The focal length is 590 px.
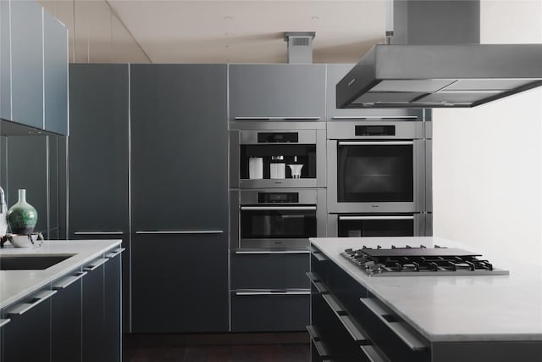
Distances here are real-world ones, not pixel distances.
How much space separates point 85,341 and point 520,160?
4.24m

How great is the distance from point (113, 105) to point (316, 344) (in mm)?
2455

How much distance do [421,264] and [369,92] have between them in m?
0.86

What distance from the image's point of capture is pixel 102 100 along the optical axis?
4.57 meters

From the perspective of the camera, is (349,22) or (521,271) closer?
(521,271)

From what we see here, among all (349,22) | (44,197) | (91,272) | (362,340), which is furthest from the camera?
(349,22)

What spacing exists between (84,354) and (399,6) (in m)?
2.18

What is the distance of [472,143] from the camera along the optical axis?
544 cm

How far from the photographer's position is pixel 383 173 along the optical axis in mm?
4711

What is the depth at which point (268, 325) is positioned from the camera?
463cm

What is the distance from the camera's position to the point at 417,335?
158 cm

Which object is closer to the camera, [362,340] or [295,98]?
[362,340]

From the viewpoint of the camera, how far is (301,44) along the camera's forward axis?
5418mm

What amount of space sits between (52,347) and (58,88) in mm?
1601

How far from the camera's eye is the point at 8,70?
262 centimetres

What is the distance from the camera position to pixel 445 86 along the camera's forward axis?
103 inches

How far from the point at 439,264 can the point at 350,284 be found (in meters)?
0.38

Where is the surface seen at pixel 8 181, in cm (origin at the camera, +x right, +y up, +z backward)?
(-149, 0, -336)

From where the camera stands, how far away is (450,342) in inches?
56.9

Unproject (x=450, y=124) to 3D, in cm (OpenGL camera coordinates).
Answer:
(166, 52, -545)

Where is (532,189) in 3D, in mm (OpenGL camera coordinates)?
(2417, -78, -5457)

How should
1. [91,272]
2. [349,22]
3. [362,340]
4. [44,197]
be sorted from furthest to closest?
[349,22] → [44,197] → [91,272] → [362,340]

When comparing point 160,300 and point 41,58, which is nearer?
point 41,58
